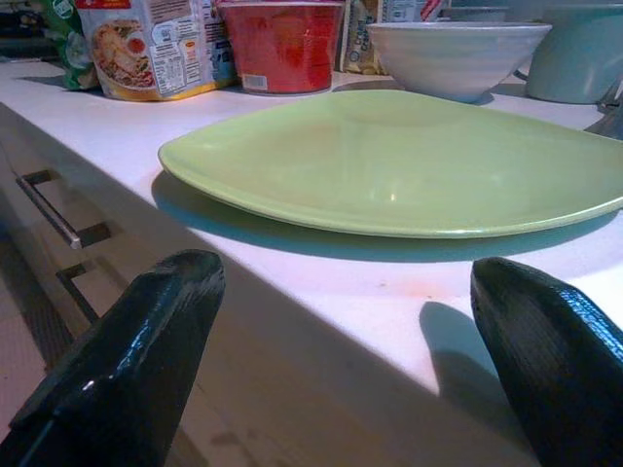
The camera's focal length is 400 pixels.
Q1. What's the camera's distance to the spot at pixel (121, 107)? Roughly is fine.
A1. Looks like 0.36 m.

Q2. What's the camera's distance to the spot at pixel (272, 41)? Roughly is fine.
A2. Looks like 0.38 m.

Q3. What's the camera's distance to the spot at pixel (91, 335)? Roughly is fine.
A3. Looks like 0.06 m.

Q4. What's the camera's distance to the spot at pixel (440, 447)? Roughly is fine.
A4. Looks like 0.09 m.

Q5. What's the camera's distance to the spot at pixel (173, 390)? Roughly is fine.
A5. Looks like 0.07 m.

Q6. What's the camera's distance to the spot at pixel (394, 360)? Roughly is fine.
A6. Looks like 0.10 m.

